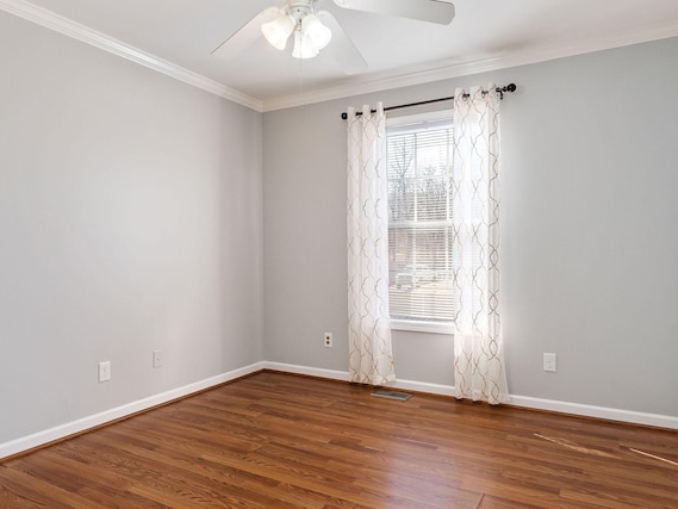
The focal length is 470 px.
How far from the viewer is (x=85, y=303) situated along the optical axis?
9.80 feet

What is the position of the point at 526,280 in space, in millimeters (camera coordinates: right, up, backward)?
(1341, -188, -3352)

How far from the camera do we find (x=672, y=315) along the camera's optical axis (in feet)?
9.62

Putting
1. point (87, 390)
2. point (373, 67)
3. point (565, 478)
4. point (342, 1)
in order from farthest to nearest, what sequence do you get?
point (373, 67), point (87, 390), point (565, 478), point (342, 1)

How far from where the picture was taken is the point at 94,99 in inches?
121

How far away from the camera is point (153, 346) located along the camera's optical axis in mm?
3455

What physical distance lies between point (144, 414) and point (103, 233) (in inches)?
51.2

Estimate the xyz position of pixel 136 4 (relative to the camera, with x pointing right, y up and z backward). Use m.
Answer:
(-1.16, 1.43, -2.67)

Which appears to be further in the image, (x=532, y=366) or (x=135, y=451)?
(x=532, y=366)

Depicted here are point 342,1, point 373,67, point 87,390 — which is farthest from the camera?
point 373,67

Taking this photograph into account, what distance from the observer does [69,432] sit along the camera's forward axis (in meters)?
2.88

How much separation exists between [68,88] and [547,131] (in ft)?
10.4

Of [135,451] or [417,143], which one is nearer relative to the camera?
[135,451]

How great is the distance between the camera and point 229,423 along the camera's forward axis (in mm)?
3118

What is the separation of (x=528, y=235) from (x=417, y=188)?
94 cm

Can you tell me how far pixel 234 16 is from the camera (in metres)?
2.81

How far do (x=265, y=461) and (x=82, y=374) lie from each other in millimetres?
1353

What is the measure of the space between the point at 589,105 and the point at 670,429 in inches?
84.6

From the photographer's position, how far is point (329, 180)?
13.7ft

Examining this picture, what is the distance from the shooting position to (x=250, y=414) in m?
3.30

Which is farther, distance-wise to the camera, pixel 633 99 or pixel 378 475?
pixel 633 99

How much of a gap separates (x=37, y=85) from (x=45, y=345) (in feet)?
5.03

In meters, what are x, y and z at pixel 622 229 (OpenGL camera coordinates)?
(1.86, 0.16, -3.06)
